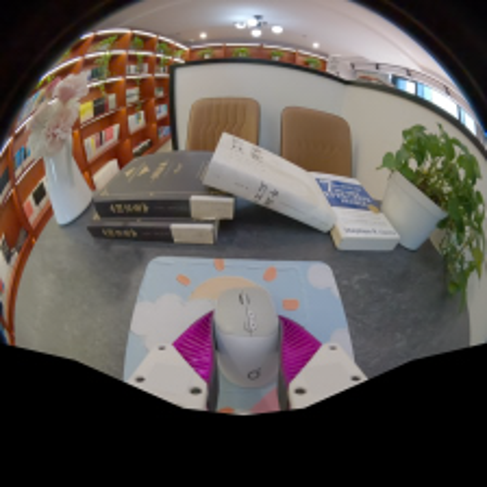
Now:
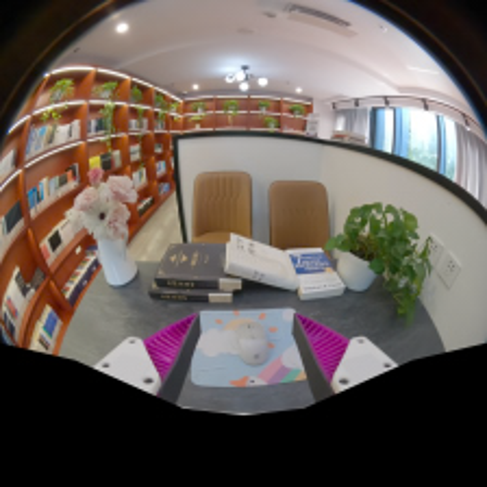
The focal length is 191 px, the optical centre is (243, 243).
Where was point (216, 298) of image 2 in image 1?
[185, 235]
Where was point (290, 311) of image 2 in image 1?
[322, 269]
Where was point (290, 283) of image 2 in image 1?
[321, 217]
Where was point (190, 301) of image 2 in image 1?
[142, 239]
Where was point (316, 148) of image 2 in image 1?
[337, 87]
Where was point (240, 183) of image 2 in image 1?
[245, 110]
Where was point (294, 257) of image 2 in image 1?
[322, 183]
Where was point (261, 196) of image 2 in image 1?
[271, 129]
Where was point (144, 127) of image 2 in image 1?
[144, 71]
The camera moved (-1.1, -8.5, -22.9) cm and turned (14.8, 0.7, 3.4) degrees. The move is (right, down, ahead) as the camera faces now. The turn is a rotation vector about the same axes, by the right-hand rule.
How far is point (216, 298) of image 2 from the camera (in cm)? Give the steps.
Match in image 1: (185, 235)
Lens distortion: small
With the camera's turn undone = (185, 235) rotated by (-14.8, -0.7, -3.4) degrees = (182, 289)
Shift in x = 182 - 216 = -34 px
Pixels from centre = 182 - 243 = -61 px
Depth = (focal length * move right - pixels from centre * move ahead) / shift = (191 * (-1.1) - (-61) * (-22.9)) / (-34) = (-210.1 - 1396.9) / (-34) = -1607 / (-34) = 47.3 cm
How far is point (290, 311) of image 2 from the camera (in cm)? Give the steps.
Match in image 1: (322, 269)
Lens distortion: too large to triangulate
Estimated depth: about 45.8 cm
